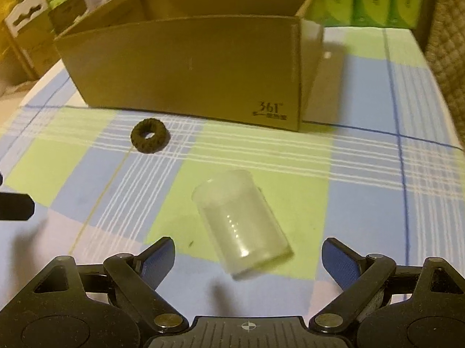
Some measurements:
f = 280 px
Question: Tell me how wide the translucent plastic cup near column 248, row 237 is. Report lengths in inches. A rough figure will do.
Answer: 2 in

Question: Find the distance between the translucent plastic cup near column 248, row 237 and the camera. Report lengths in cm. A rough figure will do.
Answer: 20 cm

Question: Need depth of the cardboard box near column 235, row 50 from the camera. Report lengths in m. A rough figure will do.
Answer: 0.23 m

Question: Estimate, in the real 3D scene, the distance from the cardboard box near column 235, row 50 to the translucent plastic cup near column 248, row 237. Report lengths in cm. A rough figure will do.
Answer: 16 cm

